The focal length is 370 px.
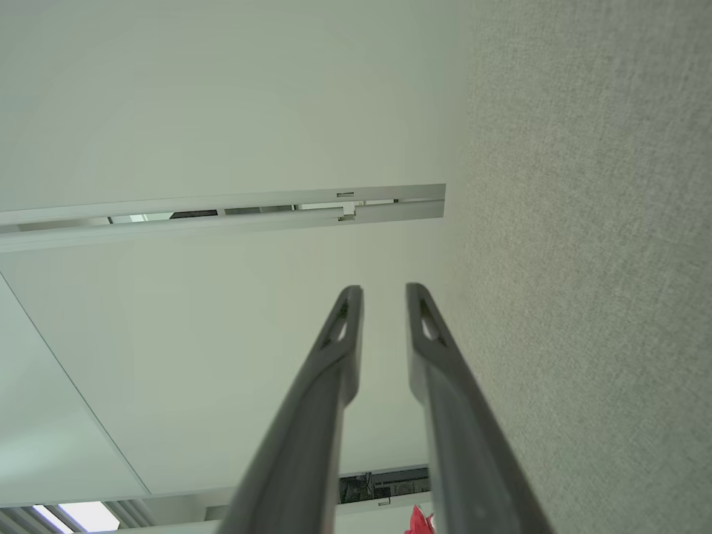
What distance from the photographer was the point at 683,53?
0.13m

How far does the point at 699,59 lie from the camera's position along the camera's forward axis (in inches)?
4.78

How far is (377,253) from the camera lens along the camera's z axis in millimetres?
824

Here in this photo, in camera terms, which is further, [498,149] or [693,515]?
[498,149]

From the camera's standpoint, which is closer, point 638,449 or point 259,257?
point 638,449

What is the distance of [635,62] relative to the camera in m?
0.15

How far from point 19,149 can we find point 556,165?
0.90m

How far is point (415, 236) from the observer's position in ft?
2.64

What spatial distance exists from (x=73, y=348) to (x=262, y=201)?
2.061ft

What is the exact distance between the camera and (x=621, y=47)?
15.7cm

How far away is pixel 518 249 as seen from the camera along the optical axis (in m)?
0.26

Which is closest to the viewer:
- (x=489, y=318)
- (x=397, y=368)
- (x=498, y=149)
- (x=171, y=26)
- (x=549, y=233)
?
(x=549, y=233)

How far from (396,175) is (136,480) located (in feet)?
4.05

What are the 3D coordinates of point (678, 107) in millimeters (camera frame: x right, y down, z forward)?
(124, -62, 132)

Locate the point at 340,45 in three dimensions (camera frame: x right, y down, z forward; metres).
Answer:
(-0.026, -0.373, 0.613)

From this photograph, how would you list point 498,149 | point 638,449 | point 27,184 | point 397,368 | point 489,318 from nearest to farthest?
point 638,449
point 498,149
point 489,318
point 27,184
point 397,368

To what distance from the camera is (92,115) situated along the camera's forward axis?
2.157 ft

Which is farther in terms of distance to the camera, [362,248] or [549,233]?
[362,248]

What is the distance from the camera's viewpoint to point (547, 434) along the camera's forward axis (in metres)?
0.23

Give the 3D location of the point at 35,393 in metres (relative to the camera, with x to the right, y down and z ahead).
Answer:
(-0.821, 0.325, 0.942)

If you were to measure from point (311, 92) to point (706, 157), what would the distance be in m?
0.63

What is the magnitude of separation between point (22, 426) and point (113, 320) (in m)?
0.48

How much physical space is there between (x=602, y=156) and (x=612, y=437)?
0.14m
